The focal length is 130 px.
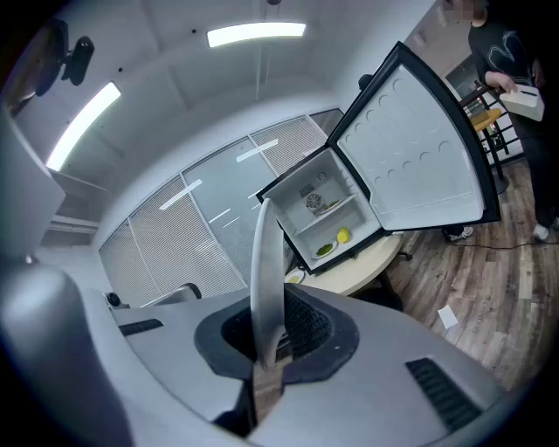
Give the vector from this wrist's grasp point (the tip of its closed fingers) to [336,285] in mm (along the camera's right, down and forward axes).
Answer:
(219, 189, 341)

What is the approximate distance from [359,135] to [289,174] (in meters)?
0.310

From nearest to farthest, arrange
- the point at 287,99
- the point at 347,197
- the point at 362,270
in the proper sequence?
the point at 362,270, the point at 347,197, the point at 287,99

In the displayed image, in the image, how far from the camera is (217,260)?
59.53 inches

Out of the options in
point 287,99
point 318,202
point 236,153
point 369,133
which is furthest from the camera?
point 287,99

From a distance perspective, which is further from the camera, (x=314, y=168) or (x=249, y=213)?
(x=249, y=213)

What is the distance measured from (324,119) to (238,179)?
2006 millimetres

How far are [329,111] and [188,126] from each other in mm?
2603

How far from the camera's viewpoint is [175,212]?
1526 millimetres

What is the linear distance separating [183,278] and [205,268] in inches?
14.47

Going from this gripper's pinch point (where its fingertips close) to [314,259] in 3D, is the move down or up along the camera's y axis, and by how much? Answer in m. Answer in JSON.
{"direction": "down", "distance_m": 0.140}

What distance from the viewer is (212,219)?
1.569 meters

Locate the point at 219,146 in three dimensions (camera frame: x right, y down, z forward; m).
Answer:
(-0.886, -1.091, 1.678)

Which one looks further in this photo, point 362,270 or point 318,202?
point 318,202

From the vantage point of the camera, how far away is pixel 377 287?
102.4 cm

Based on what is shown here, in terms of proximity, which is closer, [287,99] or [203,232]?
[203,232]

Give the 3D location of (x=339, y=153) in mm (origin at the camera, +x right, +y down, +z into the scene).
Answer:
(230, -265, 459)

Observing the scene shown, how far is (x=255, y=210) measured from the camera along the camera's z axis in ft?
5.379

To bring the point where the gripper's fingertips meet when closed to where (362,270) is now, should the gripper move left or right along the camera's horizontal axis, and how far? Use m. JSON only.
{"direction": "right", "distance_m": 0.309}

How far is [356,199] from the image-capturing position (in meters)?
0.588

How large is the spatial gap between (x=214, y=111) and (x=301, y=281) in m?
2.770

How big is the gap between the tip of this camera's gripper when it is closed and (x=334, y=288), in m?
0.437

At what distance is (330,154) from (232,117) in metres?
2.132

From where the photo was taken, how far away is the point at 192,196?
1576 mm

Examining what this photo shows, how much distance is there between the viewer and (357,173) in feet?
1.458

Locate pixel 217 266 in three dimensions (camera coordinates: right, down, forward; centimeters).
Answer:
(-77.6, 57.0, 150.3)

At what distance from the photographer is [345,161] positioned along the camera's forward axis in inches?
18.03
